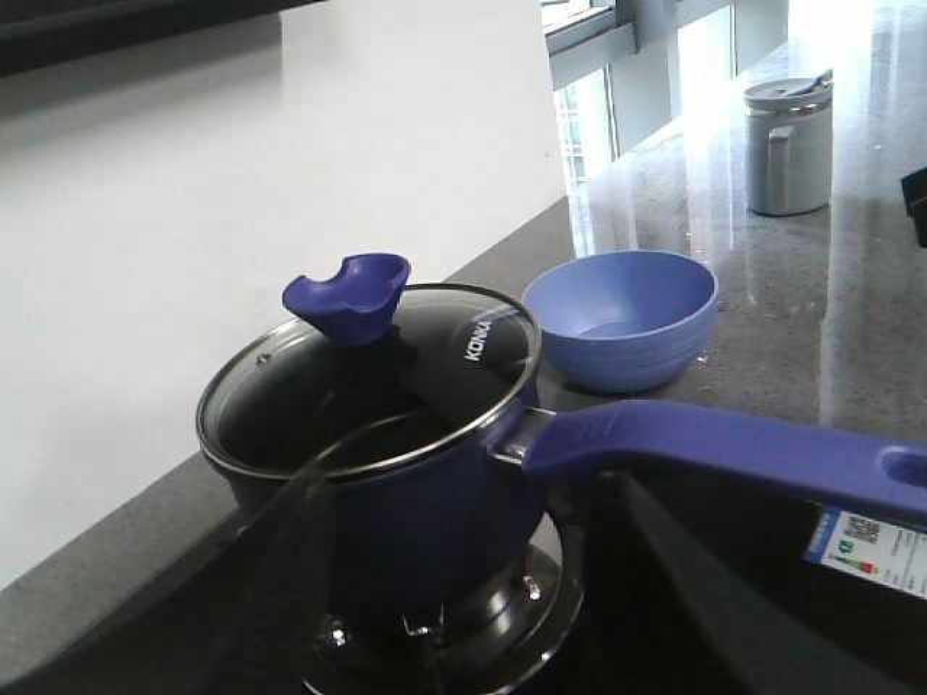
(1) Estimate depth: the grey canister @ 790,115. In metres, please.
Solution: It's roughly 0.712 metres from the lens.
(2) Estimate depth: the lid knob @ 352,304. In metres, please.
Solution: It's roughly 0.313 metres from the lens.
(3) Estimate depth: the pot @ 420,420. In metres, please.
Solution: It's roughly 0.291 metres from the lens.
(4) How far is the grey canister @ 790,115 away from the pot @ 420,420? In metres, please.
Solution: 0.593 metres
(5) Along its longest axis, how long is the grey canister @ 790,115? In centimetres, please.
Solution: I'd say 14.2 centimetres.
